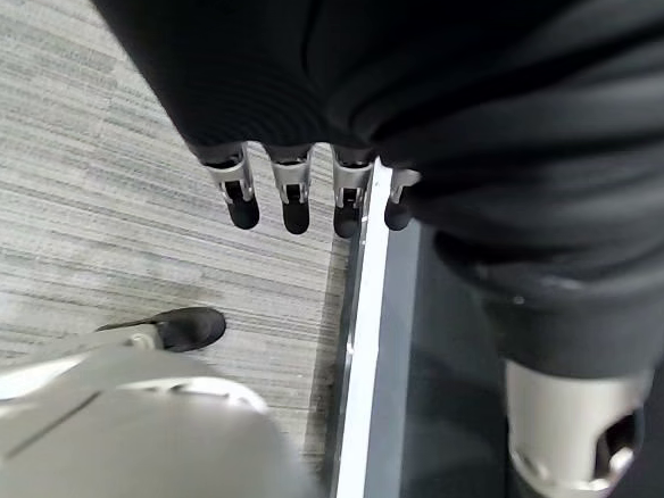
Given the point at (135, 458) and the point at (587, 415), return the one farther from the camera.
the point at (135, 458)
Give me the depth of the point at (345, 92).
0.064 m
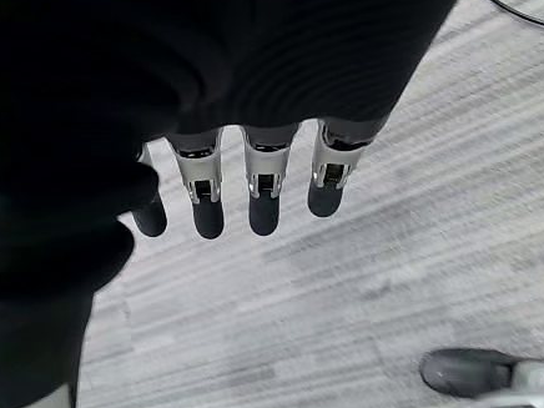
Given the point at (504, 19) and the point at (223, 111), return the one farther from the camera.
the point at (504, 19)
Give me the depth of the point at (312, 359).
0.613 m
